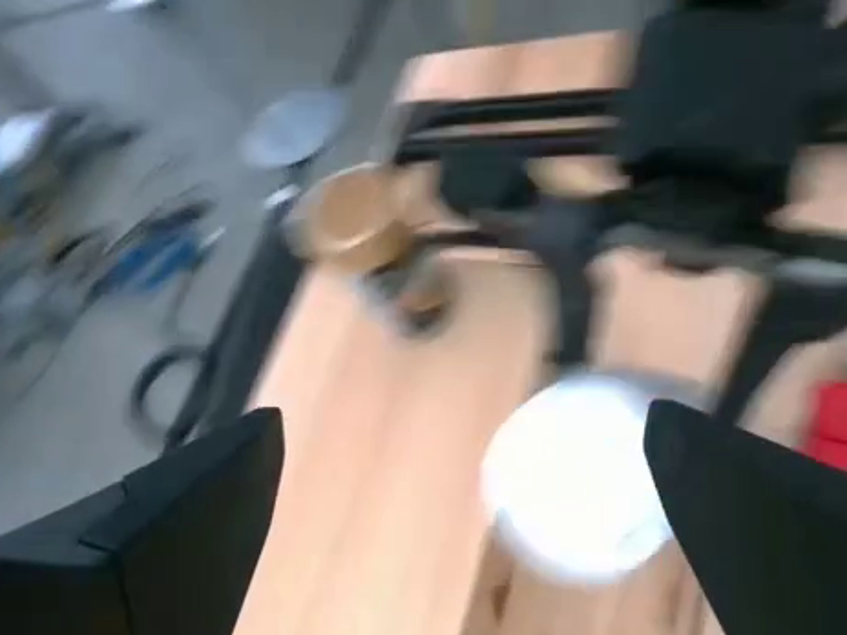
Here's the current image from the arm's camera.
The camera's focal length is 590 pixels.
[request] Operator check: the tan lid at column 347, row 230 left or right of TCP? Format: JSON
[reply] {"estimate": "left"}
